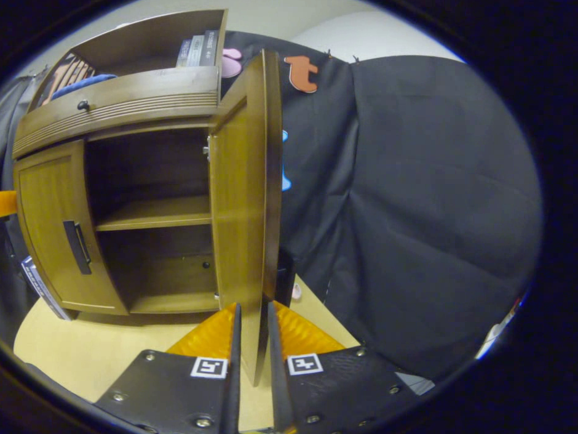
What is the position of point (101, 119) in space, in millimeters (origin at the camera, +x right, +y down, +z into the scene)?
(-320, -213, 189)

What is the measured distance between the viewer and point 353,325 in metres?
0.990

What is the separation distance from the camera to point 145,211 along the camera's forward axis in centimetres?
38.5

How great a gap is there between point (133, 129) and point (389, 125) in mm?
1028

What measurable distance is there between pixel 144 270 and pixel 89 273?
31.0cm

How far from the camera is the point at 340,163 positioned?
0.987m

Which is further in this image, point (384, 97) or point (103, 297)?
point (384, 97)

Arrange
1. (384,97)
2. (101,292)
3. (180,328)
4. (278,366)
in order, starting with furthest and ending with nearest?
(384,97)
(180,328)
(101,292)
(278,366)

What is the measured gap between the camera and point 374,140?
898mm

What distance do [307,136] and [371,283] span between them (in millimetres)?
889

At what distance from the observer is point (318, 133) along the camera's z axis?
912 millimetres

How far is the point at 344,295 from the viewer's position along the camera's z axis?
3.580ft

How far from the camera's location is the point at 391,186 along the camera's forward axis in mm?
843

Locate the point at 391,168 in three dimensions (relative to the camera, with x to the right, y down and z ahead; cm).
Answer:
(50.0, -25.9, 83.5)

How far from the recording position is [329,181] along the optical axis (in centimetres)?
98.7

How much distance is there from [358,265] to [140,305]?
101.3 cm

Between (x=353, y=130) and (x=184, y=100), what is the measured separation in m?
0.940

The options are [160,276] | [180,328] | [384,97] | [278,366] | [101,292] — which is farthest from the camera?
[384,97]

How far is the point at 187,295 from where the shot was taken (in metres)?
0.495

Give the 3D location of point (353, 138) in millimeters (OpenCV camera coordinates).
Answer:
(371, -481, 973)

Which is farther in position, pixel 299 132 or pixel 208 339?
pixel 299 132

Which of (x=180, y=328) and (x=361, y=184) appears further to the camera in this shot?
(x=361, y=184)

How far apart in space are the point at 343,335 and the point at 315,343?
1.634 feet
